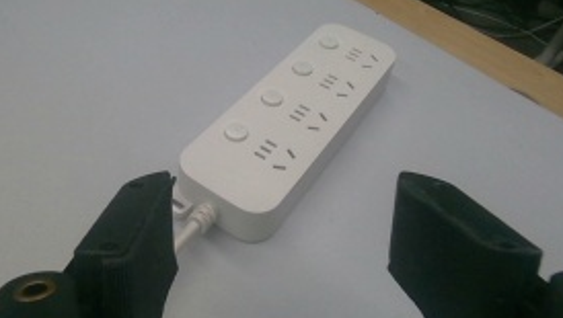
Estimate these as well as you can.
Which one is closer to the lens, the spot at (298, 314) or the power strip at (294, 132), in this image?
The spot at (298, 314)

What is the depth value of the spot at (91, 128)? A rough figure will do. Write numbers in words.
Thirty-one centimetres

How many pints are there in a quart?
There are two pints in a quart.

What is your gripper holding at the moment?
My gripper is open and isn't holding anything.

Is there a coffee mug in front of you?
No, I don't see a coffee mug.

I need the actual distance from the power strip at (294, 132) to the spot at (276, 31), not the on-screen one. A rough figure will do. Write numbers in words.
Seventeen centimetres

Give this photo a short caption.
White power strip on a table

